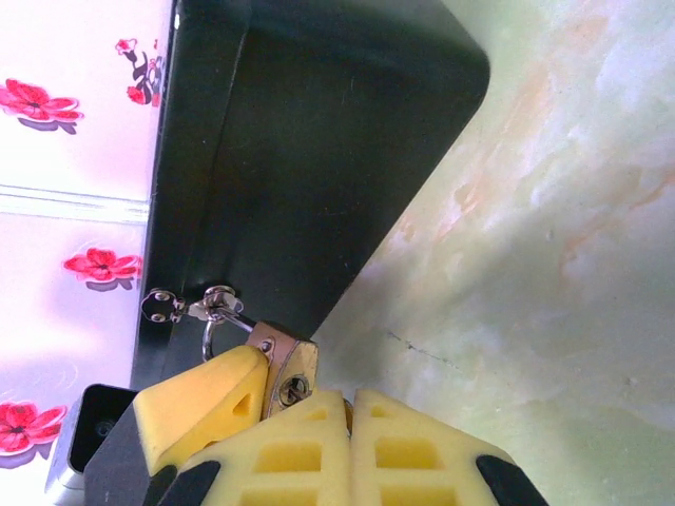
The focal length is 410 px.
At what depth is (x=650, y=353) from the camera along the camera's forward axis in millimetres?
77

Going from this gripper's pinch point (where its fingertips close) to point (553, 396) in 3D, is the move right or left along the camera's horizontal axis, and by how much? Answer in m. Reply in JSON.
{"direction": "right", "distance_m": 0.047}

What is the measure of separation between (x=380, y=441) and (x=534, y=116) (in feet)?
0.285

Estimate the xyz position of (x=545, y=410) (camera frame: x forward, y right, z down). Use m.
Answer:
(0.095, 0.048, 0.037)

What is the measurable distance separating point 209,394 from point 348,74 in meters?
0.091

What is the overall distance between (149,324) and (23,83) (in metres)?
0.579

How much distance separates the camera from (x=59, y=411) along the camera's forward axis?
0.598 meters

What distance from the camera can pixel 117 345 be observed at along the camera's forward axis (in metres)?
0.676

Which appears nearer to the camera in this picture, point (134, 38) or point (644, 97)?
point (644, 97)

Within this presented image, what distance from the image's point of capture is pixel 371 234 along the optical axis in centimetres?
15.9

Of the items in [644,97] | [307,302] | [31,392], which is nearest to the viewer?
[644,97]

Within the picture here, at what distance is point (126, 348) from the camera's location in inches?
26.75

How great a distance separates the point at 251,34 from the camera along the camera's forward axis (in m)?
0.091

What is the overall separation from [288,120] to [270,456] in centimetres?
8.1

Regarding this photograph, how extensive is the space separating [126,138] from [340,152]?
2.160ft

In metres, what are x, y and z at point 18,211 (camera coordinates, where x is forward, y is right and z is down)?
(0.714, -0.566, -0.075)

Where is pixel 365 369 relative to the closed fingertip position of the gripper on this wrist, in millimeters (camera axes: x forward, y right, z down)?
(76, 9, 11)

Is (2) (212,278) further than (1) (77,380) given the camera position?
No

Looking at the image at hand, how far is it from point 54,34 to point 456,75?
59.5 cm

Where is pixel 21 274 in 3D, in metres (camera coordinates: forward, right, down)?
(0.669, -0.525, 0.034)

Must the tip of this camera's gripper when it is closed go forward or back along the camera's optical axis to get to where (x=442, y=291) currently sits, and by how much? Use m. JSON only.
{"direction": "forward", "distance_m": 0.038}

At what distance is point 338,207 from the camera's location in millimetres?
142

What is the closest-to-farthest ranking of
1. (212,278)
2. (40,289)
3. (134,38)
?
1. (212,278)
2. (134,38)
3. (40,289)

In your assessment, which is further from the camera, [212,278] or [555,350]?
[212,278]

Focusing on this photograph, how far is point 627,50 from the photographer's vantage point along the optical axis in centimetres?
8.5

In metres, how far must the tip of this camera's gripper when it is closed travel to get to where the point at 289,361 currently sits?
0.026

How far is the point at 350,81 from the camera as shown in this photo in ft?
0.345
